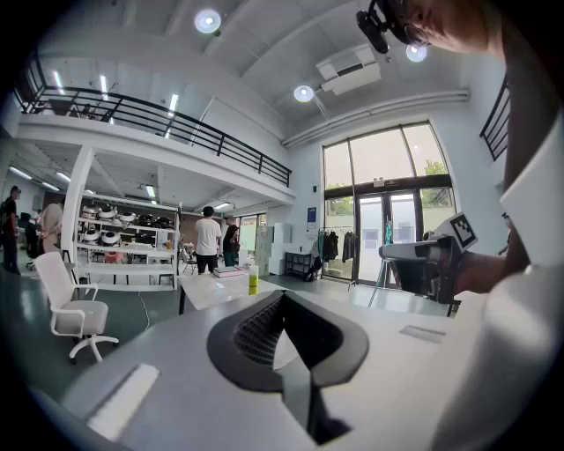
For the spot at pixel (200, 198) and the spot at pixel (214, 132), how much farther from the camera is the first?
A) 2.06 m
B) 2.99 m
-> A
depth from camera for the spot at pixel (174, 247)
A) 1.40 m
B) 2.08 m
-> B
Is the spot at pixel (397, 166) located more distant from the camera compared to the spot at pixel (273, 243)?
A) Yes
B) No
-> B
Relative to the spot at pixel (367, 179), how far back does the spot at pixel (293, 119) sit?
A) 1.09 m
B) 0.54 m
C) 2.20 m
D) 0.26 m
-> A
